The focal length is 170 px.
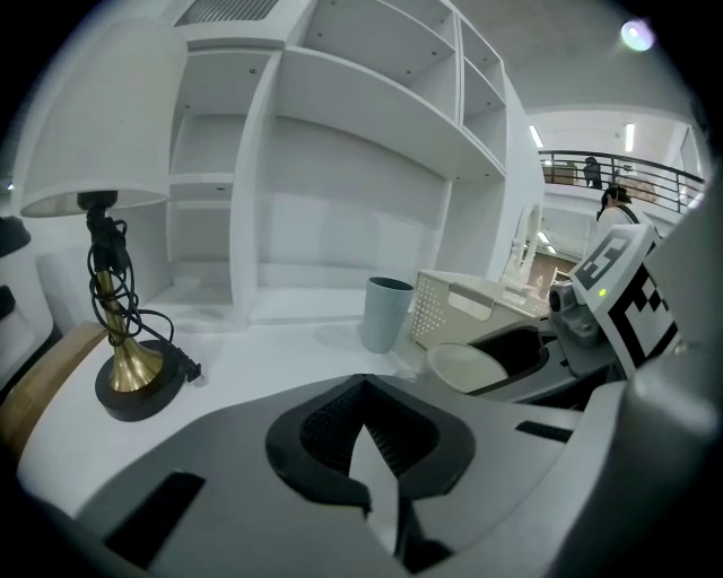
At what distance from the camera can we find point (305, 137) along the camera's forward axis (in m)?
0.377

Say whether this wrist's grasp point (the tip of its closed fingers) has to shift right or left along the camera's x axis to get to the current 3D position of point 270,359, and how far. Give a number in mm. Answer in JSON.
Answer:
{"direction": "left", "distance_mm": 143}

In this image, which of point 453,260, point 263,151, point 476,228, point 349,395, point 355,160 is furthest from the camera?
point 453,260

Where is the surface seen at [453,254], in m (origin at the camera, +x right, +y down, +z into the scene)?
(0.381, -0.152, 0.648)

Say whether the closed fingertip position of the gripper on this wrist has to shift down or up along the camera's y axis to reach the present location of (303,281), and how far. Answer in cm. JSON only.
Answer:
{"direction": "up", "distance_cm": 8.2}

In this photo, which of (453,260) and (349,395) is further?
(453,260)

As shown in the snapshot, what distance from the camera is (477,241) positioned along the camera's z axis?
55.1 cm

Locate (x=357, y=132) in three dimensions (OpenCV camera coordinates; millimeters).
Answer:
(-12, -477, 402)

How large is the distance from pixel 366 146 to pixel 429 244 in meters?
0.454

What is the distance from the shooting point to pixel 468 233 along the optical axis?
1.908ft

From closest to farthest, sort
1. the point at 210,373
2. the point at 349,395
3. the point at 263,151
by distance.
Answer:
1. the point at 349,395
2. the point at 210,373
3. the point at 263,151

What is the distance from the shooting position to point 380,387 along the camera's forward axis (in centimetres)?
8.9

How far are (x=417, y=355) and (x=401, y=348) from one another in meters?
0.033

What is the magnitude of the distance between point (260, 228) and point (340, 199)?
0.835ft

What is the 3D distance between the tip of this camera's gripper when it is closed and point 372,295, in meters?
0.156

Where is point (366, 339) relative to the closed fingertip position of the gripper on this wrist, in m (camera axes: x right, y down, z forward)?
(0.001, 0.030, 0.179)

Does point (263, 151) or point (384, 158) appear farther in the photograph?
point (384, 158)

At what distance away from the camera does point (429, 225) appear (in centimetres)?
66.0

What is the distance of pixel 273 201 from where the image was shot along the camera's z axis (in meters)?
0.418

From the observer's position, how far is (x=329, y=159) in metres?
0.430

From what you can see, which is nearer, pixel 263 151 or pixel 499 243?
pixel 263 151

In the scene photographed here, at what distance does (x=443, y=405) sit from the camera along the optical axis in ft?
0.217

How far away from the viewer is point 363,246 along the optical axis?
0.575 metres

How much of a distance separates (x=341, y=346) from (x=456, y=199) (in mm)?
722

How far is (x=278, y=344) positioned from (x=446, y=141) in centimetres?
63.6

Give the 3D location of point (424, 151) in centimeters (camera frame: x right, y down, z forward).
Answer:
(20.3, -45.2, 44.3)

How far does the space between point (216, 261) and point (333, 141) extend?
0.491 metres
